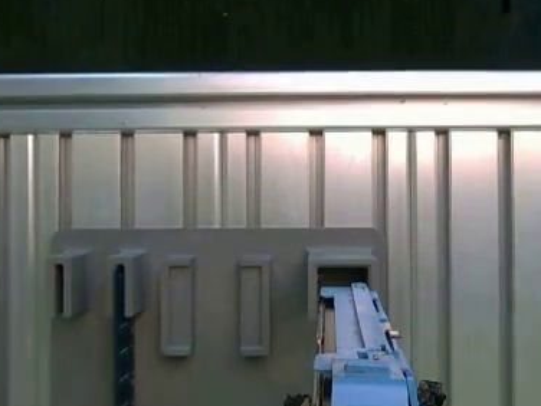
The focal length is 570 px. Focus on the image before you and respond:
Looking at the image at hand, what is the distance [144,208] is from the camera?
366mm

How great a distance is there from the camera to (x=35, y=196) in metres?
0.373

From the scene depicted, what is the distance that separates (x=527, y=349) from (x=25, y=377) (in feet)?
1.041

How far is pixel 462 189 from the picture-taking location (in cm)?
34.9

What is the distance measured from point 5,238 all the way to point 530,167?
33.4 centimetres

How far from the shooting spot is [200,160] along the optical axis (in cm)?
36.3

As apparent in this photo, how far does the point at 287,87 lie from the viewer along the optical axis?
0.356 m

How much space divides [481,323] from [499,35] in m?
0.956

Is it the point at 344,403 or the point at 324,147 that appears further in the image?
the point at 324,147

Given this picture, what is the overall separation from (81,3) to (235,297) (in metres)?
1.056

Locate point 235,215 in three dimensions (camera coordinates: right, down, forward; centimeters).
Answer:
(-2.1, 0.7, 36.1)

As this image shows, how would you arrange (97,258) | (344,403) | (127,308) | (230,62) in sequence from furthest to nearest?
(230,62)
(97,258)
(127,308)
(344,403)

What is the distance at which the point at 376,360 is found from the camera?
15.3cm

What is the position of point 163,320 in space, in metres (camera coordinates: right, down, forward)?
(-0.063, 0.070, 0.349)

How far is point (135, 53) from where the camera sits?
3.964ft

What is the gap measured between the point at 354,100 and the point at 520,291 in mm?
160

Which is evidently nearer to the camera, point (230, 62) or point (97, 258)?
point (97, 258)

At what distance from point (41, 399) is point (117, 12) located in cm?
100.1

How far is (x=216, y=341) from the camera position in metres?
0.354

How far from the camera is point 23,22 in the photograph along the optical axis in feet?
4.029

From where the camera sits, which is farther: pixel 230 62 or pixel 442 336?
pixel 230 62

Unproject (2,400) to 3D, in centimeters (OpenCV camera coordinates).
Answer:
(-16.8, 12.4, 37.8)

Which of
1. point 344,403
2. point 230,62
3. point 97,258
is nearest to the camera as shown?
point 344,403
